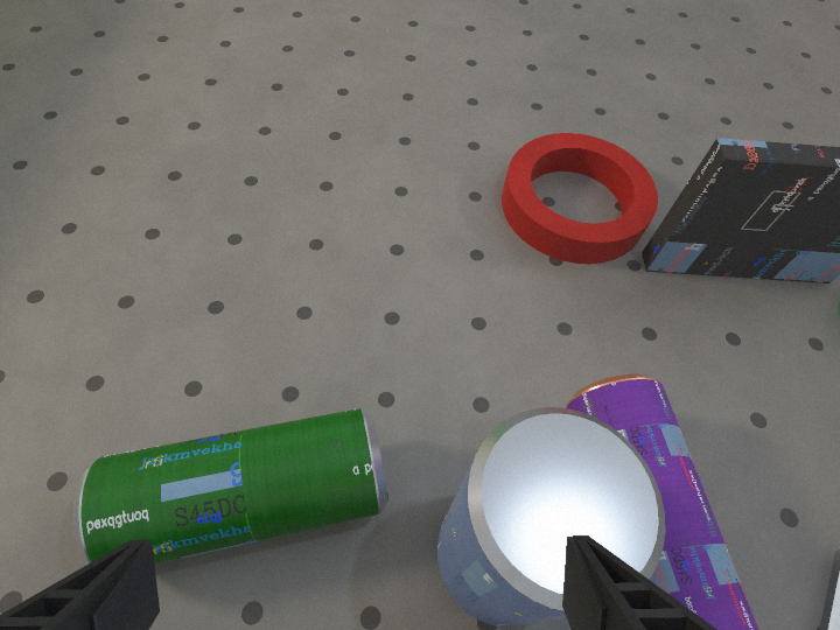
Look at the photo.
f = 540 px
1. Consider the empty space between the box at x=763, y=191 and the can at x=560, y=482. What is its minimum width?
18.8 centimeters.
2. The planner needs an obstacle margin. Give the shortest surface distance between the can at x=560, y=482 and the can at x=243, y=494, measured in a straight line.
2.9 centimeters.
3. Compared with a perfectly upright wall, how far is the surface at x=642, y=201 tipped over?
90 degrees.
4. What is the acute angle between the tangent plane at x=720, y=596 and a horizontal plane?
9 degrees.
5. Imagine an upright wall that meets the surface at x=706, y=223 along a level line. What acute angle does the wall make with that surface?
0 degrees.
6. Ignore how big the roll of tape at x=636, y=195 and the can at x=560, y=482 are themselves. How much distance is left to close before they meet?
17.0 centimeters.
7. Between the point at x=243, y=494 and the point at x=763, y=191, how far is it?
32.6 centimeters.
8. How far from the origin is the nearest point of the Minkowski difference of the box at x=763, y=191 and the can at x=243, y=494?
22.5 centimeters.
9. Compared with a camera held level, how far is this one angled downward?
58 degrees.
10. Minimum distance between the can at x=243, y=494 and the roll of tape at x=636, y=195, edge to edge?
17.9 centimeters.
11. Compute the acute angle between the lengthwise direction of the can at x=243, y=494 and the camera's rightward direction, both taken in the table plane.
13 degrees.
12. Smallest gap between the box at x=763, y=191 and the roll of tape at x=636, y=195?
0.7 centimeters.
